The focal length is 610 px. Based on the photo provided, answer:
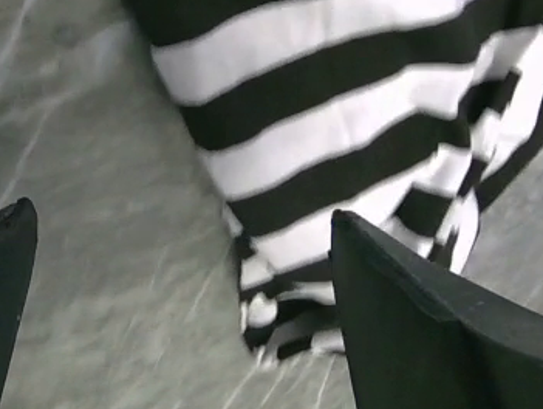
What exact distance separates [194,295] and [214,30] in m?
0.123

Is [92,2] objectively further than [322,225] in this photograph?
No

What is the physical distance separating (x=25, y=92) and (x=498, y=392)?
0.142m

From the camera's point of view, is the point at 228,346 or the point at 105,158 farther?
the point at 228,346

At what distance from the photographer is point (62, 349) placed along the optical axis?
0.223m

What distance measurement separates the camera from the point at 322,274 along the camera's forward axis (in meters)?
0.238

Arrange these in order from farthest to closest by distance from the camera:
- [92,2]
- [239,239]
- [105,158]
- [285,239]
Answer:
[239,239] > [285,239] > [105,158] > [92,2]

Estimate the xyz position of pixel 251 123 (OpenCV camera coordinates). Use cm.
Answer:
(-0.7, -2.6, 19.1)

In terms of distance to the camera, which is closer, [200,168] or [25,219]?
[25,219]

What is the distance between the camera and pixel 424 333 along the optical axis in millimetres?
92

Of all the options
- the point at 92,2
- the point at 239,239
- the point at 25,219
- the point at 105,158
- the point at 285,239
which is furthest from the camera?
the point at 239,239

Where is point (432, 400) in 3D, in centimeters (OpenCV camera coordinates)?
(2.2, 2.7, 8.9)

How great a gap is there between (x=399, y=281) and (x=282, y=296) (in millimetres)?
179

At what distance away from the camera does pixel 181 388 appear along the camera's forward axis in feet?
0.928

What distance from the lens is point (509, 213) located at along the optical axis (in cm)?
42.8

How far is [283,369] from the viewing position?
33.5 centimetres

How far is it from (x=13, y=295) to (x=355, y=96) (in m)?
0.128

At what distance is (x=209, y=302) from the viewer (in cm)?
26.6

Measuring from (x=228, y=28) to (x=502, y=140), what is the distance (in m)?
0.154

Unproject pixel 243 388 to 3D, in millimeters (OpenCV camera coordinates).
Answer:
(-15, 93, 318)

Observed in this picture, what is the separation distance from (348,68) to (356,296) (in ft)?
0.316

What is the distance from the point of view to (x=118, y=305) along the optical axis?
9.06 inches

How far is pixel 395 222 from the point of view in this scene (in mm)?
256
